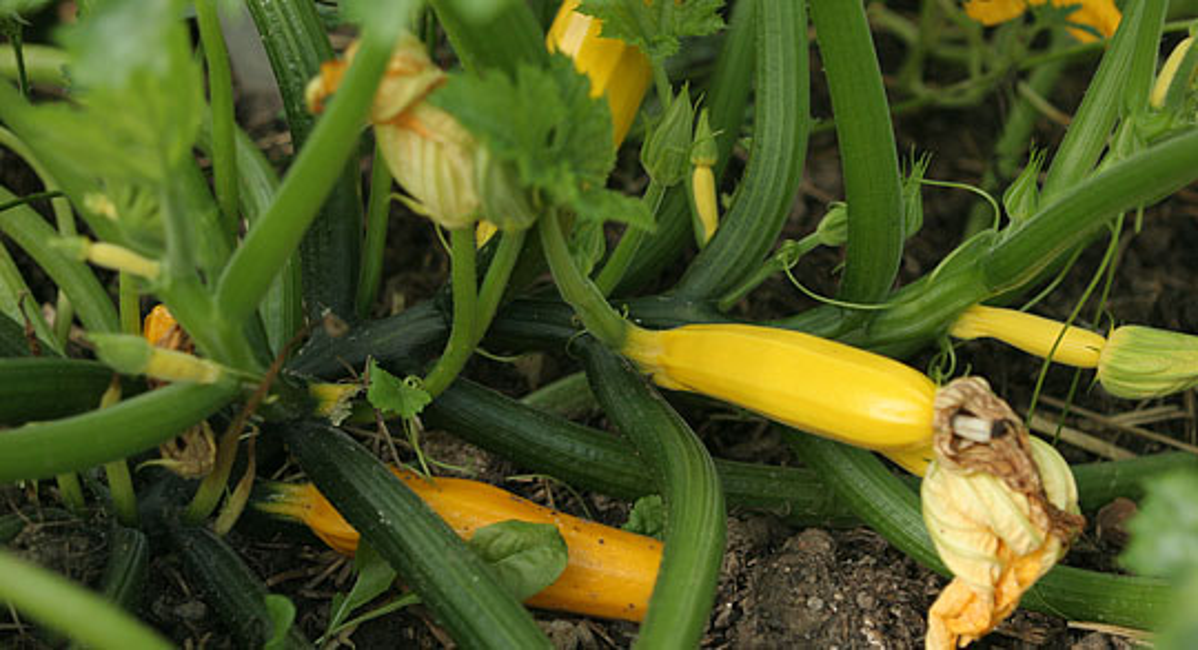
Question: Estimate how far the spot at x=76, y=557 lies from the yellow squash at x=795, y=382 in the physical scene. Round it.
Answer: roughly 42 centimeters

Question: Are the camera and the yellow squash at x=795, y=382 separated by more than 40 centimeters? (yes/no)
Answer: Yes

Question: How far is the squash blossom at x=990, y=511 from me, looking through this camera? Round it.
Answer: 97 centimeters, roughly.

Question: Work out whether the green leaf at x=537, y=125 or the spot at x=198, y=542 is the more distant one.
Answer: My answer is the spot at x=198, y=542.

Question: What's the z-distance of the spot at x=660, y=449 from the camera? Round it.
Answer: Somewhere near 111 centimeters.

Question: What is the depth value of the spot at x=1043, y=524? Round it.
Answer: Around 97 centimeters.

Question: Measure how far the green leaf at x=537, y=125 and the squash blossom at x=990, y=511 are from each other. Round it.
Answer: Just about 30 centimeters.

